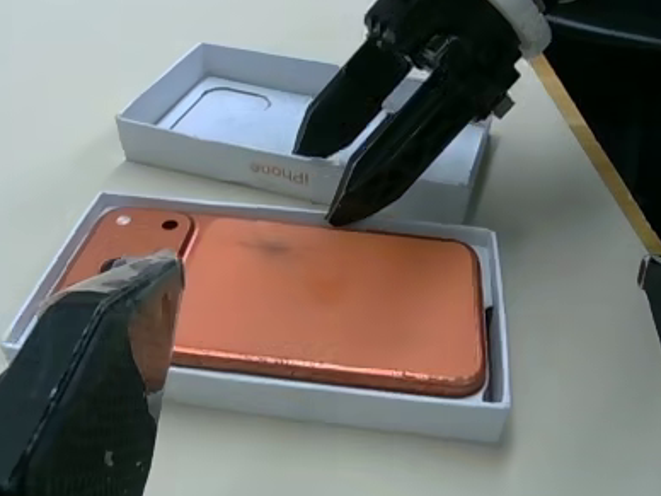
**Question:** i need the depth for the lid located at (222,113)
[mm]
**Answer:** Around 376 mm.

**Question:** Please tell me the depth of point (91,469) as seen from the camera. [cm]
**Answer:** 6.9 cm or so.

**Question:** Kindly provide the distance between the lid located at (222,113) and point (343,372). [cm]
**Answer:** Just about 19.8 cm.

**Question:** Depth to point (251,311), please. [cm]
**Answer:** Around 24.9 cm.

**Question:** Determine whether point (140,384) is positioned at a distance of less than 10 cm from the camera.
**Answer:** Yes

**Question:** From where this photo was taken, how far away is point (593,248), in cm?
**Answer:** I'd estimate 31.6 cm.

